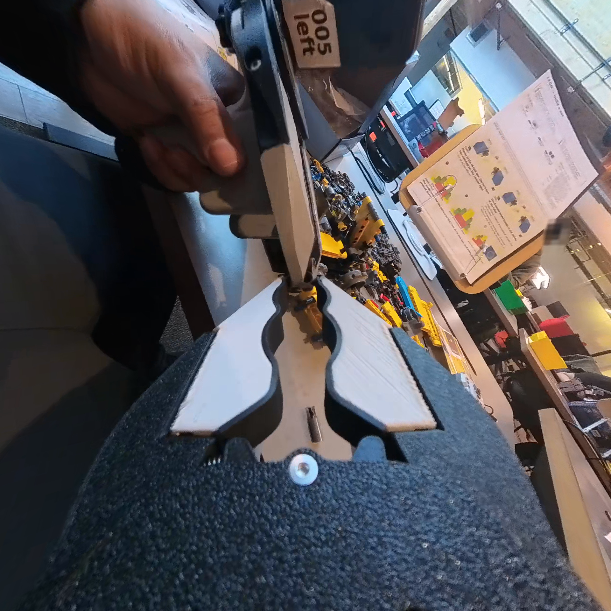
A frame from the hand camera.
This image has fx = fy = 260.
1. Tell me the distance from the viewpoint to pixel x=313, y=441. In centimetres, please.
18.6 centimeters, roughly.
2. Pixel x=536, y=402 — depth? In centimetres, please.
It's about 164.2 centimeters away.
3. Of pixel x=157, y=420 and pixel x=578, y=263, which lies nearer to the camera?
pixel x=157, y=420
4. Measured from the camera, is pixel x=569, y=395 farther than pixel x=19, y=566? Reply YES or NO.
YES
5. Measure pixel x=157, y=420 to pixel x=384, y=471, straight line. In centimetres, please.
~5.5 centimeters
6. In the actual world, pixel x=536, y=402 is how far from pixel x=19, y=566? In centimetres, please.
Estimated: 227.2 centimeters.
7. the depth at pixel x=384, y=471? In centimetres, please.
Somewhere near 5.1 centimeters.
